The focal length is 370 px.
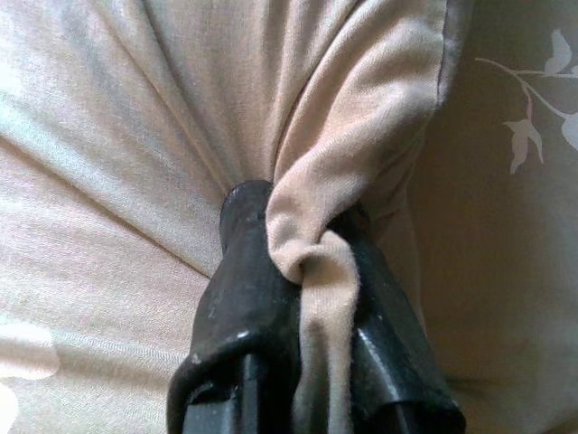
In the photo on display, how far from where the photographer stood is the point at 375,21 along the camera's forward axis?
3.01 inches

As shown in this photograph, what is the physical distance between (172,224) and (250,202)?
2.6 centimetres

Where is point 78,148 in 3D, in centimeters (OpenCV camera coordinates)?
(-5.1, -1.5, 8.8)

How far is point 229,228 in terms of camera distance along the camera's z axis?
0.250ft

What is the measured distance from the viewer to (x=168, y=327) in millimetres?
91

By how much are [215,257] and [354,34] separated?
6.2 centimetres

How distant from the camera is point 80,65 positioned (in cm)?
8.5

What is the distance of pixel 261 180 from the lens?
0.089 m

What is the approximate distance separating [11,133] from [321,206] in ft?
0.254

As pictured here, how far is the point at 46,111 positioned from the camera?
0.086 metres

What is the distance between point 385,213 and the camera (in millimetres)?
92

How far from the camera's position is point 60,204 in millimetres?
92

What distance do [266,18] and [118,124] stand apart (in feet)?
0.142

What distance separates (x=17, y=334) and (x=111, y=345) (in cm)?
2.3

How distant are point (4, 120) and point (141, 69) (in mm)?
35

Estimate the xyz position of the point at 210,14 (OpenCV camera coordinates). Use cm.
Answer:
(-1.8, -4.6, 8.3)

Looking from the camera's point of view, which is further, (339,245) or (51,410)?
(51,410)

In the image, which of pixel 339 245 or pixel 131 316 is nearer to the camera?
pixel 339 245

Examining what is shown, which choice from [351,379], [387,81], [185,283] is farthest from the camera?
[185,283]

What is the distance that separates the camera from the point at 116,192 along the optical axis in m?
0.089

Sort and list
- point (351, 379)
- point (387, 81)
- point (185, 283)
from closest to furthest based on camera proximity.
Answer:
point (351, 379) → point (387, 81) → point (185, 283)

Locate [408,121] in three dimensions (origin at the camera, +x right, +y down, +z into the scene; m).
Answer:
(0.023, -0.017, 0.069)
